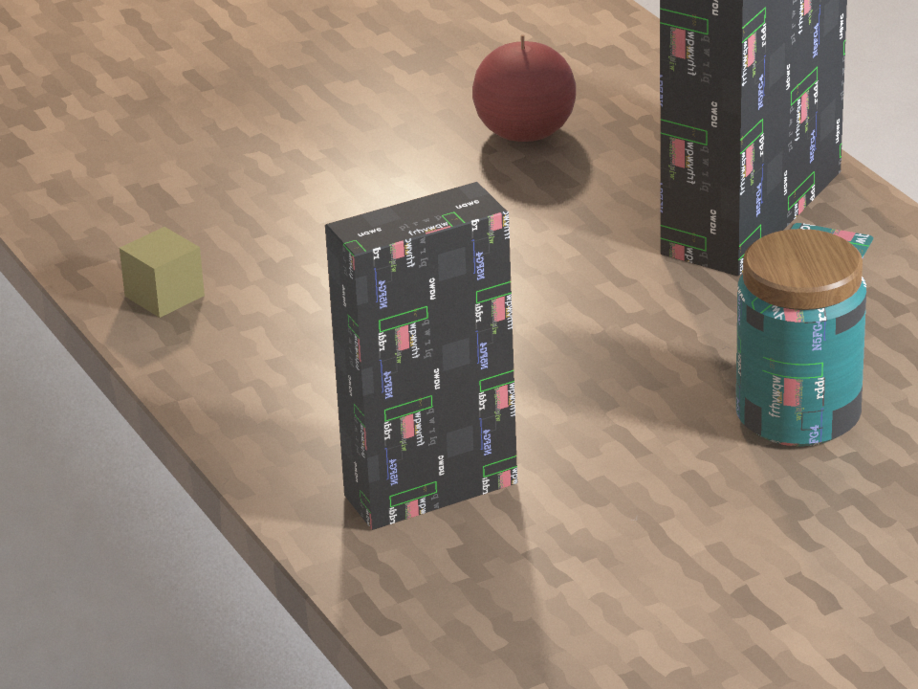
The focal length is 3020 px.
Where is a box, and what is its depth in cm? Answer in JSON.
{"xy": [424, 353], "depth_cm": 167.4}
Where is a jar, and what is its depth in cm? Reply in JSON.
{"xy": [800, 337], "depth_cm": 172.6}
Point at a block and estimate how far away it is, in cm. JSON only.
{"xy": [162, 272], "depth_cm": 190.4}
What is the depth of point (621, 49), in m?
2.20
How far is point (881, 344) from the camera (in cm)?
186.2
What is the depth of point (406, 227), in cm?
164.2
